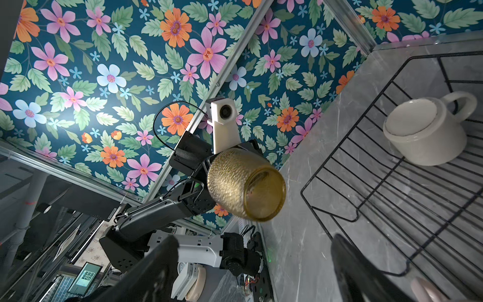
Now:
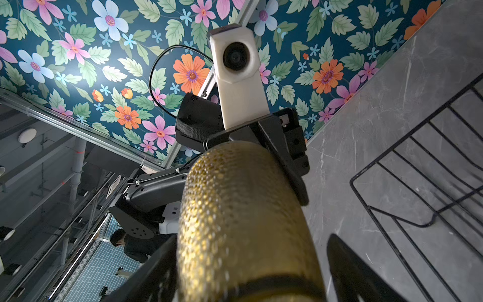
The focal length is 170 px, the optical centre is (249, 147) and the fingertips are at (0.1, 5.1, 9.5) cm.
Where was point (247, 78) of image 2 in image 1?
[231, 121]
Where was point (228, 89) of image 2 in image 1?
[220, 128]
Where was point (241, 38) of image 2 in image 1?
[228, 103]
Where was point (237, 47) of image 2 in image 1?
[226, 107]
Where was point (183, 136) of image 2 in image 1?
[179, 162]
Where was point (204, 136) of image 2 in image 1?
[192, 163]
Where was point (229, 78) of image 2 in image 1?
[222, 122]
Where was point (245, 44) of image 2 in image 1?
[230, 105]
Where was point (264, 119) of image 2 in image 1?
[241, 143]
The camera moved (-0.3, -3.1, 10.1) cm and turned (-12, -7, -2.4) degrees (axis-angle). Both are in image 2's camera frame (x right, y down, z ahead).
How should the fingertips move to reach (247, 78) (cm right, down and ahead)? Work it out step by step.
In image 1: (231, 121)
Lens distortion: small
With the camera's turn undone = (231, 121) rotated by (12, 7, 2.4) degrees = (253, 83)
Parallax in x = 253 − 247 = 6 px, too small to triangulate
Depth ≈ 14.3 cm
Right of the camera ≈ -0.1 cm
Down from the camera ≈ -5.4 cm
From the fingertips = (right, down, depth) − fingertips = (-0.1, -5.4, 14.3) − (0.1, 5.1, 9.5) = (-0.2, -10.5, 4.8) cm
Between the fingers? no
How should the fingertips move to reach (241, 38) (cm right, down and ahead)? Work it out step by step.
In image 1: (228, 103)
Lens distortion: small, but non-square pixels can throw off triangulation
Depth ≈ 12.3 cm
Right of the camera ≈ -0.6 cm
Down from the camera ≈ -7.3 cm
From the fingertips = (right, down, depth) − fingertips = (-0.6, -7.3, 12.3) − (0.1, 5.1, 9.5) = (-0.7, -12.4, 2.8) cm
Between the fingers? no
